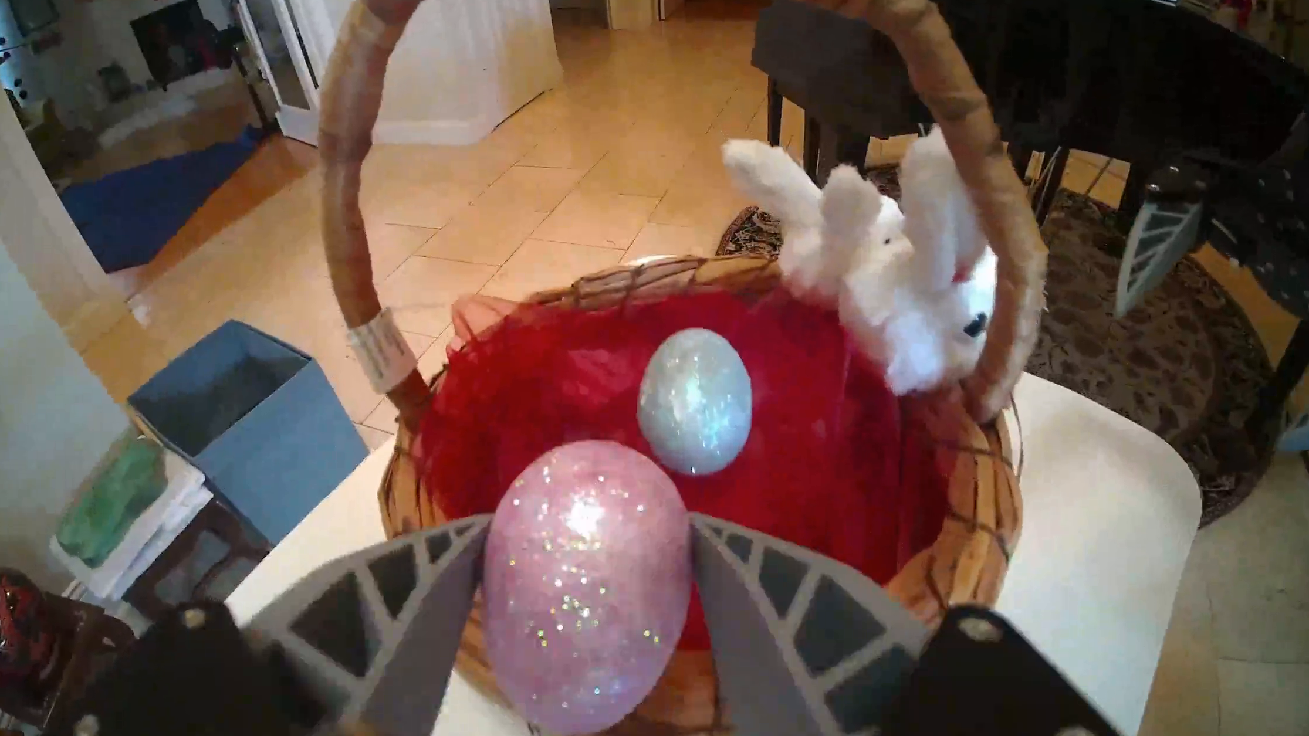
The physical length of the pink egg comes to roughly 6.1 centimeters.
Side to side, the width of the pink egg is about 4.3 centimeters.
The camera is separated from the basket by 17.3 centimeters.
